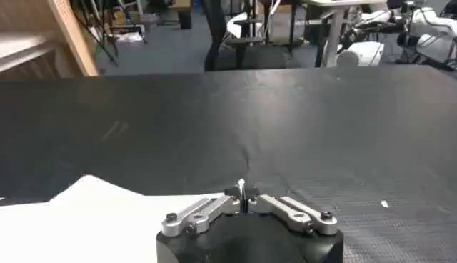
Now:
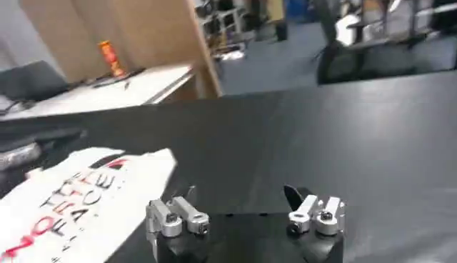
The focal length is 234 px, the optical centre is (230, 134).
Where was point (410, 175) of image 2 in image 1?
[223, 163]
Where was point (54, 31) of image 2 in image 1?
out of view
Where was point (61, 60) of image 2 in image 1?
out of view
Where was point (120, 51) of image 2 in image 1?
out of view
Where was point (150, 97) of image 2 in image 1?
out of view
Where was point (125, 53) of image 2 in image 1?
out of view
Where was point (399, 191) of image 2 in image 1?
[205, 182]
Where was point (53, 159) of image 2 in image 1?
out of view
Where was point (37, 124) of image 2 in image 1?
out of view
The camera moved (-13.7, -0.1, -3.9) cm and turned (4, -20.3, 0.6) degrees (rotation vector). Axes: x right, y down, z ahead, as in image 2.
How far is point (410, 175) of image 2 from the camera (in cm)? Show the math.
In image 1: (223, 163)
Lens distortion: small
Corrected for the turn = (223, 163) rotated by (-4, 20.3, -0.6) degrees = (310, 182)
Disparity in x = 310 - 410 = -100 px
Pixels from centre = 310 - 230 = 80 px
Depth = (focal length × move right - pixels from centre × move ahead) / disparity = (234 × (-13.7) - 80 × (-3.9)) / (-100) = (-3205.8 - (-312)) / (-100) = -2893.8 / (-100) = 28.9 cm
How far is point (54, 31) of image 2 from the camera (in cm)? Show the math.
In image 1: out of view, so can't triangulate
Depth by eye ≈ 160.8 cm
